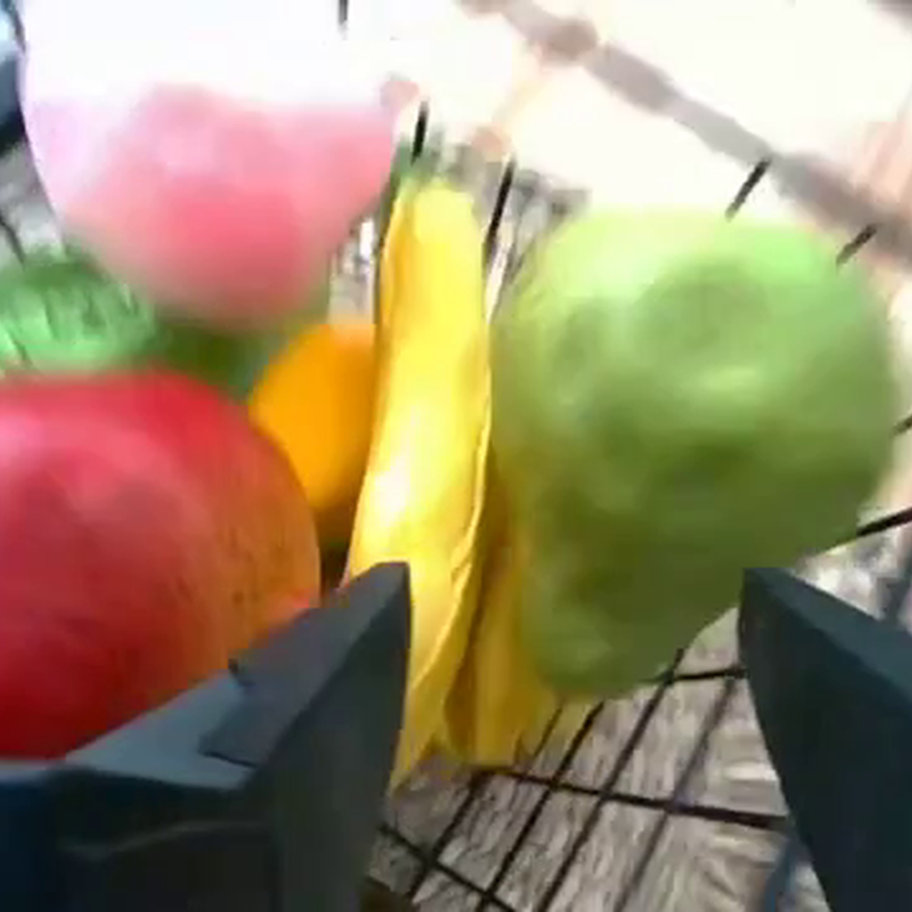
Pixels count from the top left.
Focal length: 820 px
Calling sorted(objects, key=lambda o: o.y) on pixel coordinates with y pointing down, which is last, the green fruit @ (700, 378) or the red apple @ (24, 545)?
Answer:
The red apple
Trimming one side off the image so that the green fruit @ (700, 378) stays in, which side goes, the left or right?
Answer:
Left
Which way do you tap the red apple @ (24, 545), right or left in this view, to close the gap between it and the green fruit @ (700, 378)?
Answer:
Right
